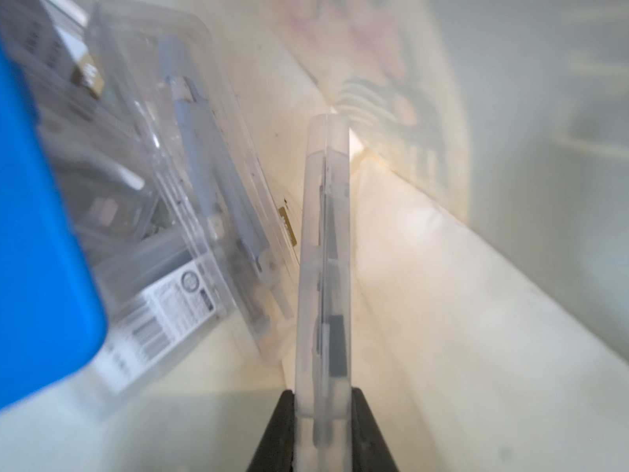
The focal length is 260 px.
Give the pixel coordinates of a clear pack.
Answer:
(196, 183)

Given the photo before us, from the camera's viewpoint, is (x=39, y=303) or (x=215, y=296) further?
(x=215, y=296)

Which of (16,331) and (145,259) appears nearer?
(16,331)

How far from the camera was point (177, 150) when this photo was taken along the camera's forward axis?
110 millimetres

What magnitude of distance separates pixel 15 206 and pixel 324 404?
0.10 meters

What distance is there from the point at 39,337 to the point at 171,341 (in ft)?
0.15

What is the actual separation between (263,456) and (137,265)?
8.2 centimetres

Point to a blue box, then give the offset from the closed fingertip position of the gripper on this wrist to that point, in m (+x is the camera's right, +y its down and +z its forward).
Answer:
(12, 205), offset (-0.081, -0.062, -0.022)

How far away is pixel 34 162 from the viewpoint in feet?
0.25

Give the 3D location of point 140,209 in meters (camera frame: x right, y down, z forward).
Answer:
(-0.075, -0.010, 0.116)

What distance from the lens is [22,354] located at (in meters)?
0.07

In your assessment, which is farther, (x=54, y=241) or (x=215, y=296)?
(x=215, y=296)

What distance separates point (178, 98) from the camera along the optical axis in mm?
109

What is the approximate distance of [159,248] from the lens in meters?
0.11

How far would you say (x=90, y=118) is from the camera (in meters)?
0.10

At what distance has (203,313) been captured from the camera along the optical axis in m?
0.12

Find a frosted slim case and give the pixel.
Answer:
[325, 245]

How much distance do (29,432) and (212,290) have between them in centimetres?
7.0

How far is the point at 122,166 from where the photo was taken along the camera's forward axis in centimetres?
11.3

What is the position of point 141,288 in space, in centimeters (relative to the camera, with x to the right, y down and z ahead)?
(-6.8, 1.9, 10.4)
